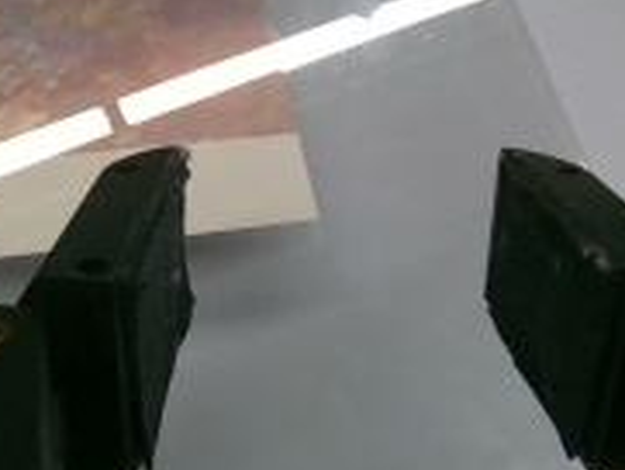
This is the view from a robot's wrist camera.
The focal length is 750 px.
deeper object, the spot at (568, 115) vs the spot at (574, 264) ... spot at (568, 115)
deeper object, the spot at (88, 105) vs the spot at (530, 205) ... spot at (88, 105)
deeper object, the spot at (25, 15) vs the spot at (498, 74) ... spot at (498, 74)
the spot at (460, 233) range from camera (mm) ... 192
